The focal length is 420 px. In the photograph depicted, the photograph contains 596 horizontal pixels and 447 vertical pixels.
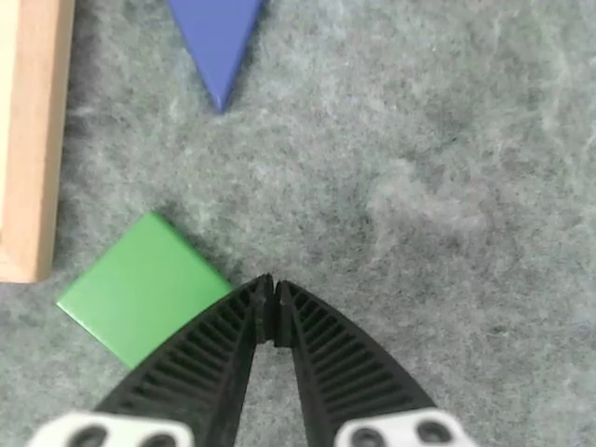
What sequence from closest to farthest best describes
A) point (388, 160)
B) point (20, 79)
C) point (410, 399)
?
point (410, 399)
point (20, 79)
point (388, 160)

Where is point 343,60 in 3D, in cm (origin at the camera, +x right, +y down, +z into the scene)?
(1.5, -4.8, 12.8)

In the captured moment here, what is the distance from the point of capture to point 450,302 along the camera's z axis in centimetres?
13.6

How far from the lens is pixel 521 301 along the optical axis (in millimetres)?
139

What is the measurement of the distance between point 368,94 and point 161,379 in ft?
0.318

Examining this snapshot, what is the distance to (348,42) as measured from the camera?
0.128 metres

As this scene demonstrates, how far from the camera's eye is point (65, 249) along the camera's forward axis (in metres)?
0.123

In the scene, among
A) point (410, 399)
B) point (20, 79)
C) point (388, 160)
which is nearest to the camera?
point (410, 399)

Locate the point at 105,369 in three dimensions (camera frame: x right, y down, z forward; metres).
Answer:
(-0.056, 0.045, 0.126)

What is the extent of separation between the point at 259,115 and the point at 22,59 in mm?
63

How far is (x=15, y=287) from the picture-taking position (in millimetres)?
122

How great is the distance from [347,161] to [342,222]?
1.9 cm

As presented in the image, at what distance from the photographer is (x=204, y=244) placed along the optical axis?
0.127 meters

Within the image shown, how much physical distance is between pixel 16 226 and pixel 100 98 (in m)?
0.042

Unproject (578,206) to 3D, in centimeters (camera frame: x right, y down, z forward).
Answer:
(9.4, -0.4, 13.9)

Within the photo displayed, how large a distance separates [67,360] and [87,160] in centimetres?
5.9

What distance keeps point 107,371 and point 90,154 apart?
64mm

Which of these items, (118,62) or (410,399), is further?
(118,62)

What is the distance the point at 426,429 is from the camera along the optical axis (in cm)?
7.3

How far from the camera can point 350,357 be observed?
9.1cm

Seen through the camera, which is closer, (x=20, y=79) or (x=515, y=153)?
(x=20, y=79)

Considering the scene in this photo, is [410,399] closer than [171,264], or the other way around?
[410,399]

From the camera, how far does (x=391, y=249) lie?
0.434 feet
